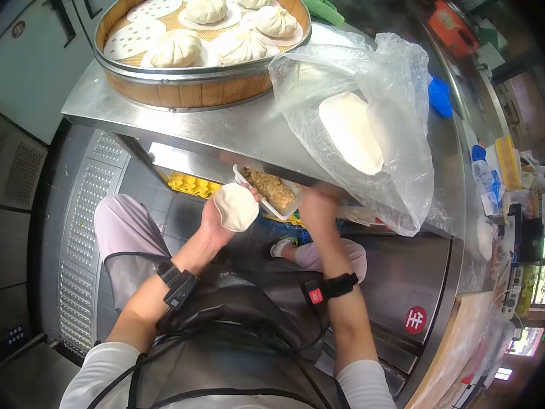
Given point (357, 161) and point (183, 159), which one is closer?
point (357, 161)

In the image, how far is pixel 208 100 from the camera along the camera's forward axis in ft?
0.623

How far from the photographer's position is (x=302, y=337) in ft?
1.357

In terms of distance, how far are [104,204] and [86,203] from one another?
0.631 meters

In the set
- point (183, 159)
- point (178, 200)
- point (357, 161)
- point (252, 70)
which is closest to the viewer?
point (252, 70)

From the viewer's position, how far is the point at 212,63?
18.2 centimetres

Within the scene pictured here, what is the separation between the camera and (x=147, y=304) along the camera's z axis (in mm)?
270

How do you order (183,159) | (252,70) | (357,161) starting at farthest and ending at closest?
1. (183,159)
2. (357,161)
3. (252,70)

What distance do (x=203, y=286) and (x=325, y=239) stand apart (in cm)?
30.1

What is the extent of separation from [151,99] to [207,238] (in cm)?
26.2

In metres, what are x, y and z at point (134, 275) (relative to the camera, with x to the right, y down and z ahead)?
(-0.294, 0.156, 0.361)

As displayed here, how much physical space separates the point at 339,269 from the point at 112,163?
1.074 metres

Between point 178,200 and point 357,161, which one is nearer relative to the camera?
point 357,161

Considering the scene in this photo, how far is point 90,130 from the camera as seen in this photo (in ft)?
2.510

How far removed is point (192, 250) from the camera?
0.354 m

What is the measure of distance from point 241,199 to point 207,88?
28.7 centimetres

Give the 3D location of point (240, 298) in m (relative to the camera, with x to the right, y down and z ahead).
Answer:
(-0.065, 0.199, 0.407)

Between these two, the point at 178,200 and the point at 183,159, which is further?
the point at 178,200

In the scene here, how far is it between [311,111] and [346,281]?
0.928 feet

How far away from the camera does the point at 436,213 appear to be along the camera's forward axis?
0.306 m

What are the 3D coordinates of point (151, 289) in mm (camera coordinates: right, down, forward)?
(-202, 146, 290)

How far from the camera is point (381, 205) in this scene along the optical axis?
0.262 meters

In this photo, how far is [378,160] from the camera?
26.4 cm
